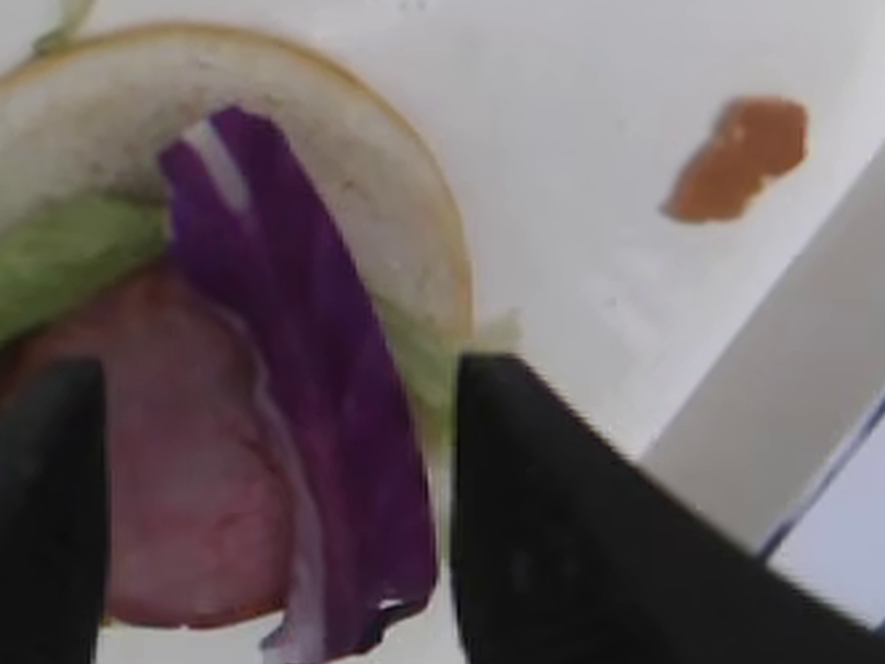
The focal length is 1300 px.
Centering the claw on the glossy purple cabbage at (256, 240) means moving it 0.3 cm left and 0.2 cm up.
To face the meat patty head-on, the hand should translate 1.1 cm left and 3.1 cm down.
Measured along the approach axis, the fingertips are short of the meat patty by 4.0 cm.
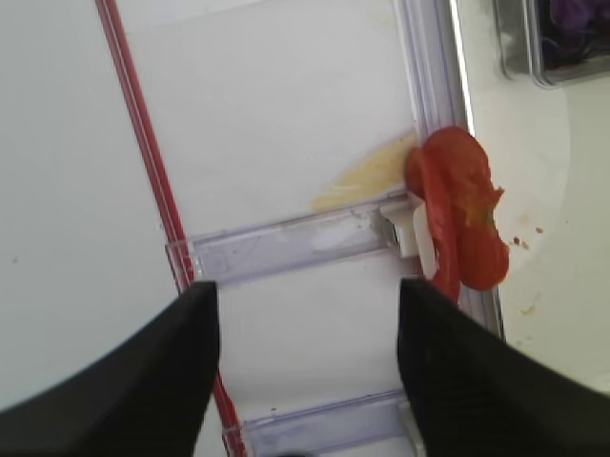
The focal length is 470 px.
Centering the claw on the glossy purple cabbage means moving it 14.0 cm right and 6.8 cm up.
Measured along the approach axis, the fingertips are short of the glossy purple cabbage by 15.7 cm.
